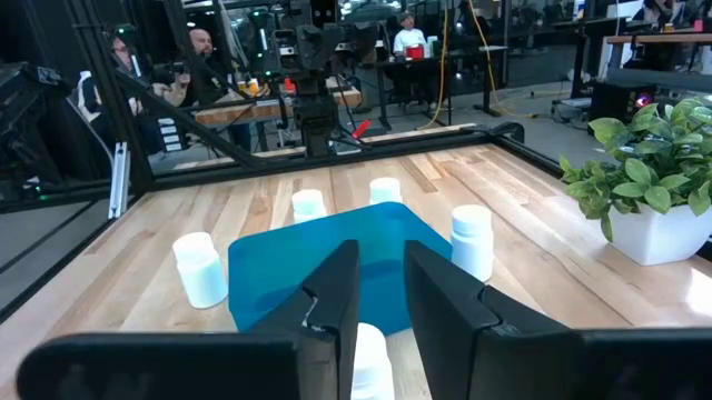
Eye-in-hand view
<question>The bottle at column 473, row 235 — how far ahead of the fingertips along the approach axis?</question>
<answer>209 millimetres</answer>
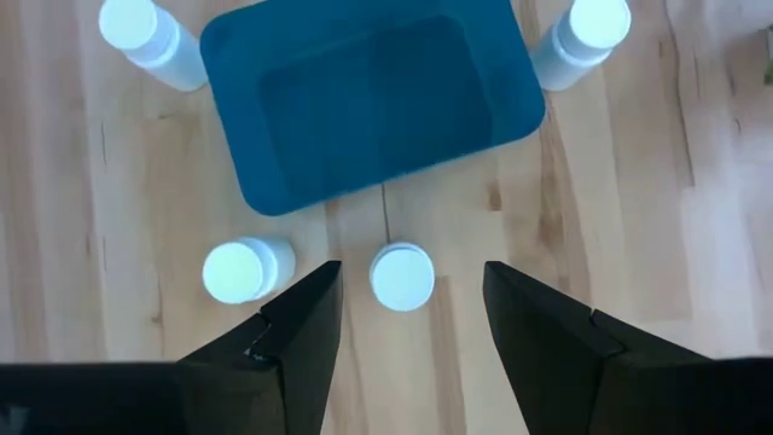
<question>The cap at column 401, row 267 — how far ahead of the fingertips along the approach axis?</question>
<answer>103 millimetres</answer>
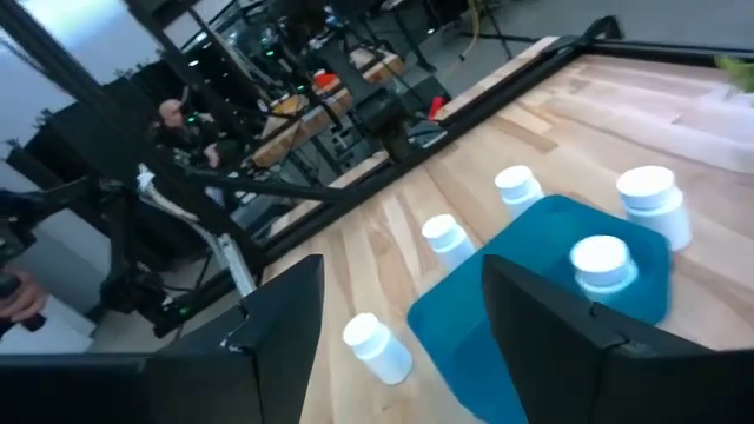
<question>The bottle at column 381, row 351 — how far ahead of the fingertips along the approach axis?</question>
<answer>198 millimetres</answer>
